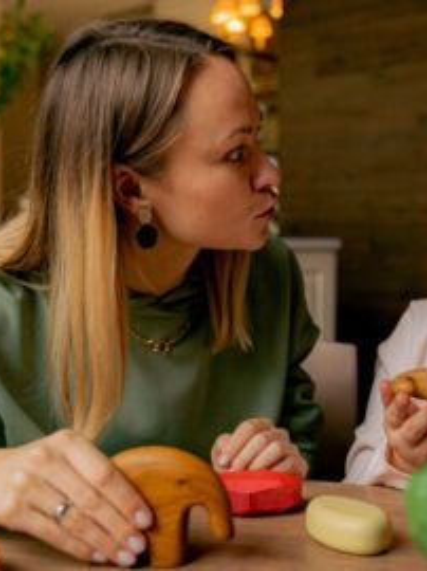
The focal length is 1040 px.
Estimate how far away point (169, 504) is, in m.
0.800
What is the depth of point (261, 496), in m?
0.971
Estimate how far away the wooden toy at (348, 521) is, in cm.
84.6
